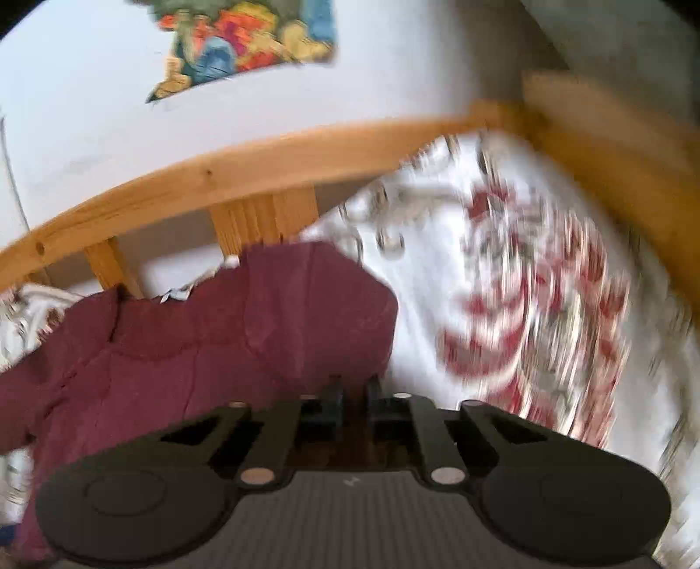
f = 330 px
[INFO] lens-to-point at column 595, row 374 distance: 15 cm
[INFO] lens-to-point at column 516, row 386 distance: 16 cm
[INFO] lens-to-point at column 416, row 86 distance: 33 cm
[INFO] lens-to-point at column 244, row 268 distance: 30 cm
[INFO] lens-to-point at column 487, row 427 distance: 7 cm
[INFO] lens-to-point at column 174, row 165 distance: 29 cm
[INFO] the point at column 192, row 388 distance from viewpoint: 21 cm
